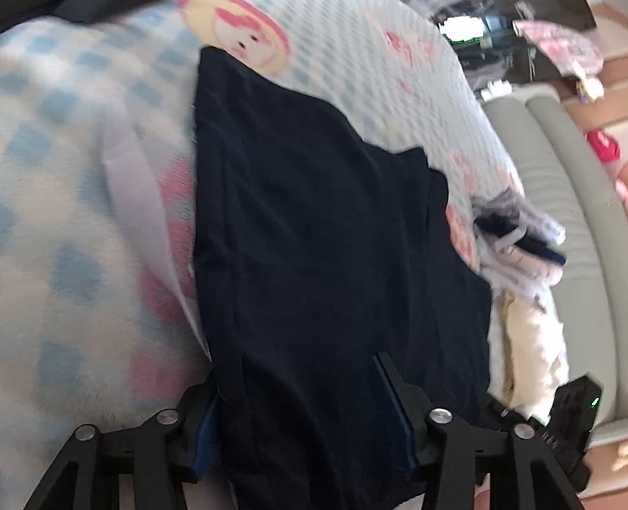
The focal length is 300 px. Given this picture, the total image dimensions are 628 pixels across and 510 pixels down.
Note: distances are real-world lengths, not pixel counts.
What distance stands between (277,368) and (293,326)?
0.022m

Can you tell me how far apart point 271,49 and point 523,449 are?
291 millimetres

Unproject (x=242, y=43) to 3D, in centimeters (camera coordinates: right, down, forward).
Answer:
(-5.3, -16.8, 18.4)

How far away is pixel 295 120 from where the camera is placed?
0.173 metres

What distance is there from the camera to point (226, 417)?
0.083 metres

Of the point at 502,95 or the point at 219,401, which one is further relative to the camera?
the point at 502,95

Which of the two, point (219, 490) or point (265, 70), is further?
point (265, 70)

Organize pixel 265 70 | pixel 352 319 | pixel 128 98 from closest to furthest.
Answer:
pixel 128 98 < pixel 352 319 < pixel 265 70

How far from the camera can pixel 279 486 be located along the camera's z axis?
9.0cm

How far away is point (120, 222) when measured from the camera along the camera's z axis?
0.085m

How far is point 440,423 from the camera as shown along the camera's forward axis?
0.065 meters

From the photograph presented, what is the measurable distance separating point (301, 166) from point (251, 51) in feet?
0.394

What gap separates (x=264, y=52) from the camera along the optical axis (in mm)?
200

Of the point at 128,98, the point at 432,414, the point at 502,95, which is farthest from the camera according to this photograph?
the point at 502,95

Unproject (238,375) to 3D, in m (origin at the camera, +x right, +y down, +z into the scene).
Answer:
(-0.025, 0.040, 0.091)

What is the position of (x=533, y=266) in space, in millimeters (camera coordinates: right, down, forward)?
(405, 11, 438)

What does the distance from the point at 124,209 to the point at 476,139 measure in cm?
85.4

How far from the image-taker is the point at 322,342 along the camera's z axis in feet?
0.445

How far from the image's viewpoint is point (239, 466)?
8.4 centimetres

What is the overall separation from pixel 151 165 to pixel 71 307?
6.2 centimetres

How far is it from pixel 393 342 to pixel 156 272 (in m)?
0.138

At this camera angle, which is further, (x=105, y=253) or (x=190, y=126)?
(x=190, y=126)

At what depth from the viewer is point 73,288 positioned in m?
0.066
